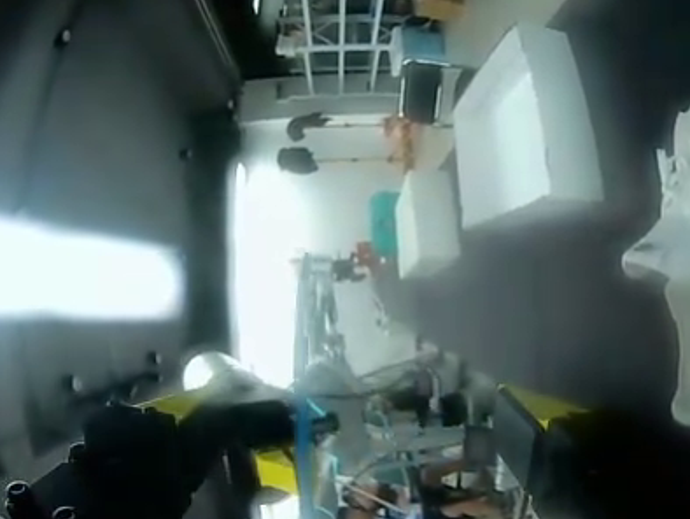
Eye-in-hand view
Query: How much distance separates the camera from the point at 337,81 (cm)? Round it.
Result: 473 centimetres.
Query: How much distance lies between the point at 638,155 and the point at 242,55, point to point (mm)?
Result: Just about 5406 millimetres.
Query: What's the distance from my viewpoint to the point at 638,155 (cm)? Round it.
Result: 35 centimetres from the camera.
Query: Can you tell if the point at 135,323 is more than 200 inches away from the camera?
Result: No
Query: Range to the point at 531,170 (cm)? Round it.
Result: Around 61 centimetres.
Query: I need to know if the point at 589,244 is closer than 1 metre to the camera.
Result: Yes
